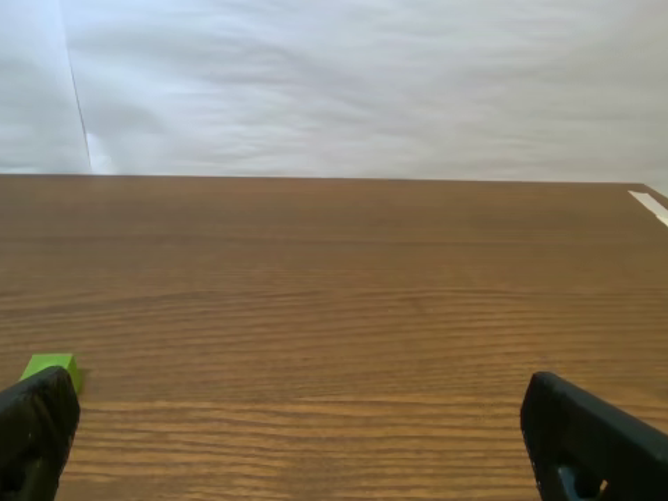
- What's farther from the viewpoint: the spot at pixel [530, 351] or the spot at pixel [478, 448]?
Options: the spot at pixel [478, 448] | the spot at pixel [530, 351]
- the spot at pixel [530, 351]
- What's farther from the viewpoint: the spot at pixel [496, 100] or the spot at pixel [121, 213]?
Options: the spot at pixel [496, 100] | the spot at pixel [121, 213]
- the spot at pixel [496, 100]
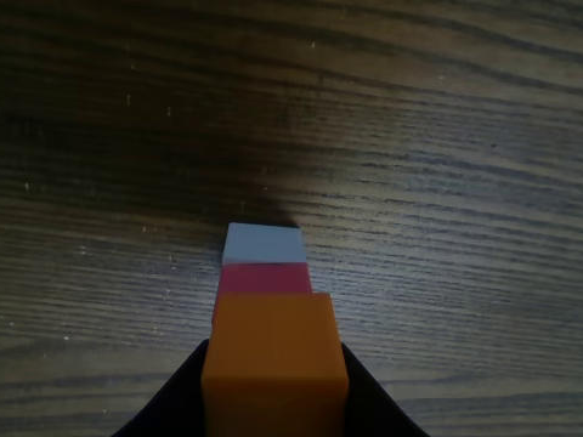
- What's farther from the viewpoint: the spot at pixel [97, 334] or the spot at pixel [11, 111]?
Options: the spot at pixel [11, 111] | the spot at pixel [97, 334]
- the spot at pixel [97, 334]
